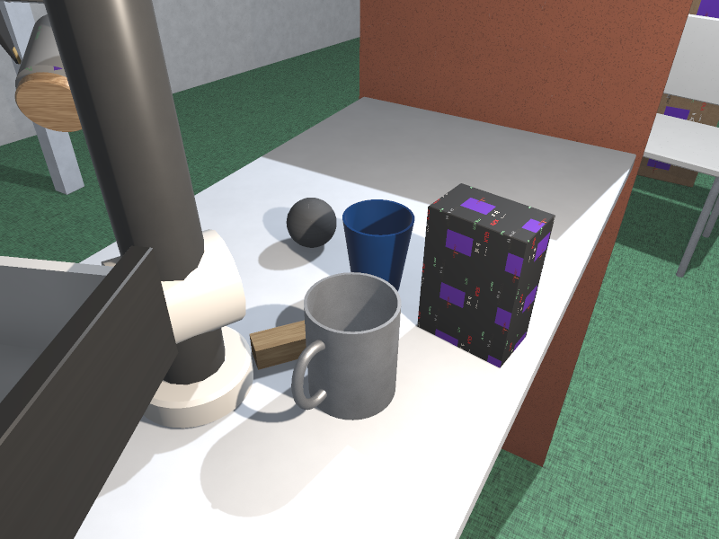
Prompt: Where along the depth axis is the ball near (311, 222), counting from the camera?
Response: around 73.7 centimetres

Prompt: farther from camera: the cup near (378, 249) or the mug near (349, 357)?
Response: the cup

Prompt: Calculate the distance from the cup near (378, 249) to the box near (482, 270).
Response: around 12.8 centimetres

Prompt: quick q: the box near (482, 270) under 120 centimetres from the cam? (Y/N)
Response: Y

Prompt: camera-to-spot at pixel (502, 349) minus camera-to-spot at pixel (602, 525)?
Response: around -84.4 centimetres

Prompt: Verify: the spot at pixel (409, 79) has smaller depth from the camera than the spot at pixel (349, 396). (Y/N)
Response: N

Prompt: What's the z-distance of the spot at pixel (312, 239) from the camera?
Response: around 74.6 centimetres

